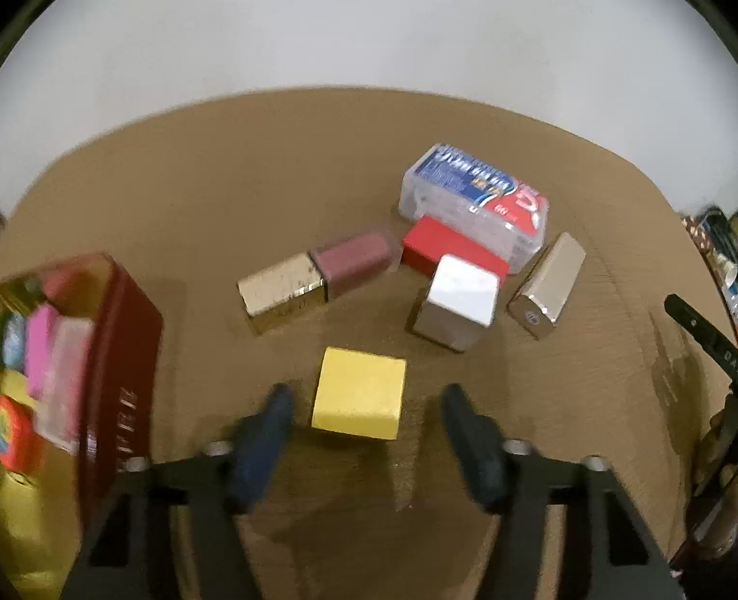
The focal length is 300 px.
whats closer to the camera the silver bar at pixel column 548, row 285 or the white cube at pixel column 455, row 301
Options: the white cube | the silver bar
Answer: the white cube
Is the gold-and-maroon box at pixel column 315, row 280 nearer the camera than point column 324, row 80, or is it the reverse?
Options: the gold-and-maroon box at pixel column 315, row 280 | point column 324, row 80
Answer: the gold-and-maroon box at pixel column 315, row 280
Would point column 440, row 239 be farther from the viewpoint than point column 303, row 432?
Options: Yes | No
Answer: Yes
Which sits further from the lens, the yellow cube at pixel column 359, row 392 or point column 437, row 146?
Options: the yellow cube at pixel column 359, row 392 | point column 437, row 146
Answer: point column 437, row 146
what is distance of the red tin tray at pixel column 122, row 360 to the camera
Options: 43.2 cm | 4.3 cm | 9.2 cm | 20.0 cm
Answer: 9.2 cm
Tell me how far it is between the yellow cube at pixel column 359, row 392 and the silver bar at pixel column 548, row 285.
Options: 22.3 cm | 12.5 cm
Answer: 12.5 cm
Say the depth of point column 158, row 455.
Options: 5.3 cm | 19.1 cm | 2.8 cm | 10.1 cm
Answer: 10.1 cm
